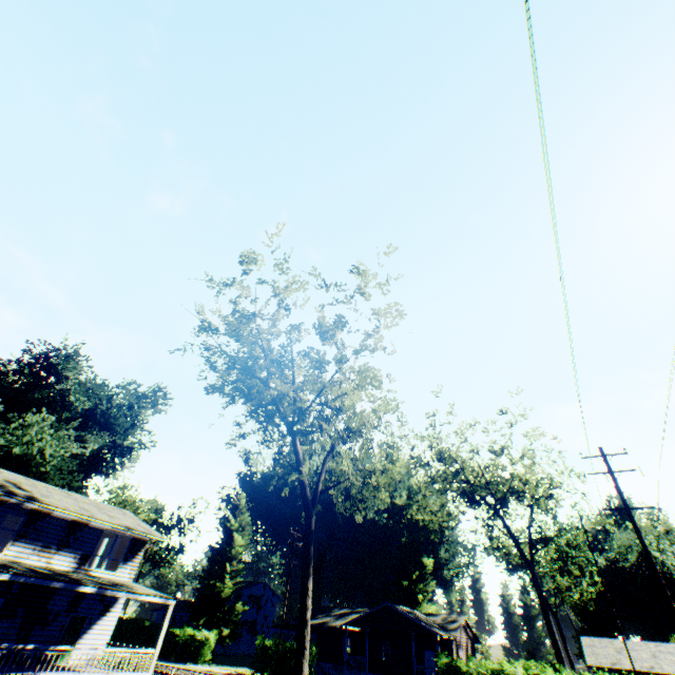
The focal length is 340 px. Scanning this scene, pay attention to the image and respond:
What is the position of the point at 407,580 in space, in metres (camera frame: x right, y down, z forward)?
(12.31, 42.66, 59.22)

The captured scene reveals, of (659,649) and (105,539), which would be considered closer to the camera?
(105,539)

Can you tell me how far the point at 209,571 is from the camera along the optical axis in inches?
1790

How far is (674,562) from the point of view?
168 ft

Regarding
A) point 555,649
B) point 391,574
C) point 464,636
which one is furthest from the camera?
point 391,574

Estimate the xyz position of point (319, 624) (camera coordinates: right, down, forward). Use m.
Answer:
(-2.29, 35.61, 41.81)

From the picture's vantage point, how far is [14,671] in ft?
53.0

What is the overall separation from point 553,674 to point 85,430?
5012 centimetres

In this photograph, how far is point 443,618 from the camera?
39938 millimetres

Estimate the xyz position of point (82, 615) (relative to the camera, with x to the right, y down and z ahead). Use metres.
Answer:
(-15.93, 17.38, 21.11)

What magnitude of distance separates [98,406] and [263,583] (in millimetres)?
46819

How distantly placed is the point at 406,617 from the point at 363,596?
1394 inches

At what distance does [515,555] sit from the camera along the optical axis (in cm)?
5122

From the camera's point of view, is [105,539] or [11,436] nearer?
[105,539]

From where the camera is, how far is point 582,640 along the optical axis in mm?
35781

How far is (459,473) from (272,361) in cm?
3392

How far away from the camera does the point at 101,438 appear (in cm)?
3778

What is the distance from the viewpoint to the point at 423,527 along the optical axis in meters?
64.4

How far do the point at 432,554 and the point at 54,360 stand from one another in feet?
231

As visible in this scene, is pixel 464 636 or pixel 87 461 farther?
pixel 464 636

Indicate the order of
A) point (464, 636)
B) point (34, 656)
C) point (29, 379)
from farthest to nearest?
point (29, 379)
point (464, 636)
point (34, 656)

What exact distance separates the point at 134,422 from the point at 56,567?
26.5 m

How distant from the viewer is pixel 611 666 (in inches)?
1212
